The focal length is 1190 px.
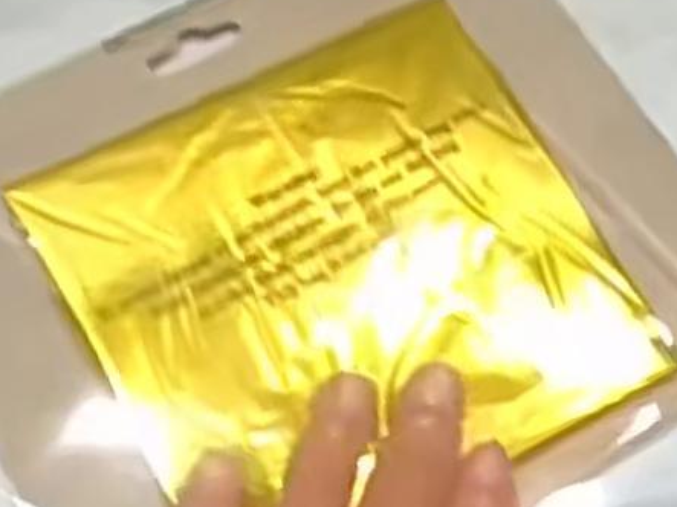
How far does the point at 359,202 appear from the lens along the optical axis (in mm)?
308

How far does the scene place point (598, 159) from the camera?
0.32 metres

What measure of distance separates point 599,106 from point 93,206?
13.9 cm

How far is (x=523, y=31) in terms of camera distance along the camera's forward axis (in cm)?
33.7

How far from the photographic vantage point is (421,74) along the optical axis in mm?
323

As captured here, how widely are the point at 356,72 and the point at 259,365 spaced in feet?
0.28

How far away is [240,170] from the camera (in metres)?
0.31

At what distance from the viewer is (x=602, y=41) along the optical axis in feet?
1.12

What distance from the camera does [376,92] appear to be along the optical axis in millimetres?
318

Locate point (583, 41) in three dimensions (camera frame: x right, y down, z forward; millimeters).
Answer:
(68, -59, 340)

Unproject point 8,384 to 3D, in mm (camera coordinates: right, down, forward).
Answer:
(-81, 32, 289)

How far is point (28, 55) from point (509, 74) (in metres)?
0.13

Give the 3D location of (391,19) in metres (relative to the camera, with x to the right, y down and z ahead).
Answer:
(0.015, -0.064, 0.333)

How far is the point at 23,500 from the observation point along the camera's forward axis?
0.28m

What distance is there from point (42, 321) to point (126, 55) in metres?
0.08

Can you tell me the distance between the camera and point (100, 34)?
12.78 inches

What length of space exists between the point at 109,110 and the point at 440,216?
91 mm
